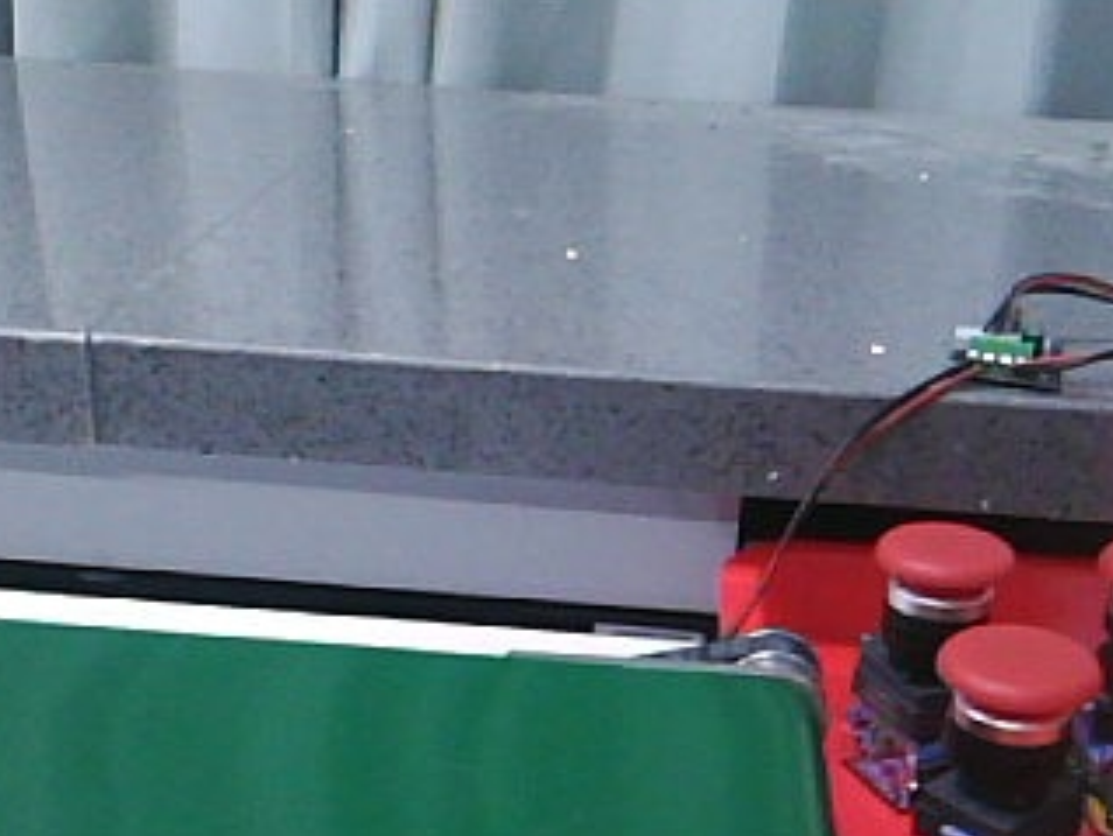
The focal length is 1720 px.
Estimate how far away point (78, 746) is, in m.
0.38
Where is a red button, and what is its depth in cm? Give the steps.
Location: (1027, 673)
Edges: (938, 663), (1101, 684)
Apparent size = sqrt((1101 - 938)^2 + (684 - 663)^2) = 164 px
Physical size ≈ 3.7 cm
Depth = focal length * physical size / apparent size = 1720 * 3.7 / 164 = 38.8 cm
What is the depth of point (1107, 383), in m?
0.56
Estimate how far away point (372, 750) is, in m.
0.38
